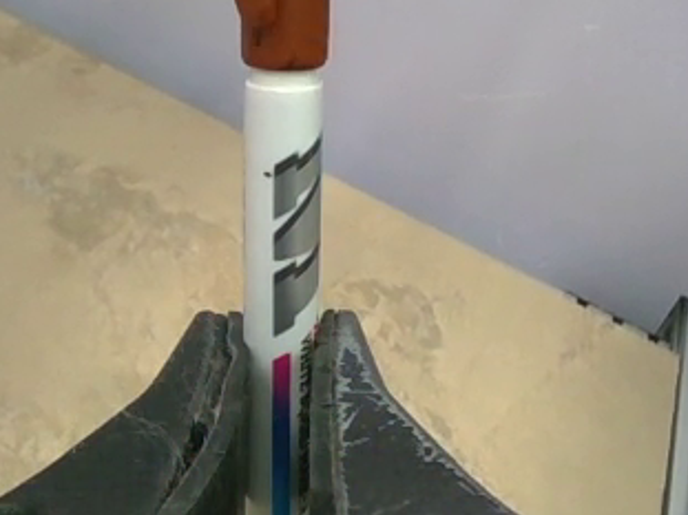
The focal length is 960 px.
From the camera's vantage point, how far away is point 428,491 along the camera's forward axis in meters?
0.081

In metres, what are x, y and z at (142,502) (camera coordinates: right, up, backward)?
(-0.016, -0.019, -0.077)

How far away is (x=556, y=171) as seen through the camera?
0.705 metres

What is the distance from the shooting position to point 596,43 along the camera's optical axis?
64.1 cm

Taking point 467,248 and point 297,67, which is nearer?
point 297,67

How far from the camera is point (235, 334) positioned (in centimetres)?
12.5

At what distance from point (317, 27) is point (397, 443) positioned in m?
0.050

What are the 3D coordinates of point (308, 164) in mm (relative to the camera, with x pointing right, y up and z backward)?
(-4, 12, -118)

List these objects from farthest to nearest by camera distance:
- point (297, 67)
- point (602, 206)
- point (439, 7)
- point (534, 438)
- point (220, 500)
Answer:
1. point (602, 206)
2. point (439, 7)
3. point (534, 438)
4. point (297, 67)
5. point (220, 500)

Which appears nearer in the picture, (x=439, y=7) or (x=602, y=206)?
(x=439, y=7)

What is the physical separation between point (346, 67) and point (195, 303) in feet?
0.760

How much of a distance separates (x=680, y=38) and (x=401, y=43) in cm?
19.3

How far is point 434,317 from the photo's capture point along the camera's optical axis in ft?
2.137

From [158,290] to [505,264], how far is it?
0.297 m

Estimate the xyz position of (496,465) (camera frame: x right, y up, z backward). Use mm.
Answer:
(90, -122, -579)

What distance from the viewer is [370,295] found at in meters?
0.648

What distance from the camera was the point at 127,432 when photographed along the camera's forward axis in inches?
3.74

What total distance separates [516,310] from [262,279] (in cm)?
57.6

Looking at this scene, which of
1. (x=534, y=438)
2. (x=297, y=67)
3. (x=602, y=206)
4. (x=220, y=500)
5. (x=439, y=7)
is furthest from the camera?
(x=602, y=206)

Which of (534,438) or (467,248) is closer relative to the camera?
(534,438)

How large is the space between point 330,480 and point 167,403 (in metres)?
0.026

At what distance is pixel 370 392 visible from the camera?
107 millimetres

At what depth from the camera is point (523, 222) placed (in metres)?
0.740
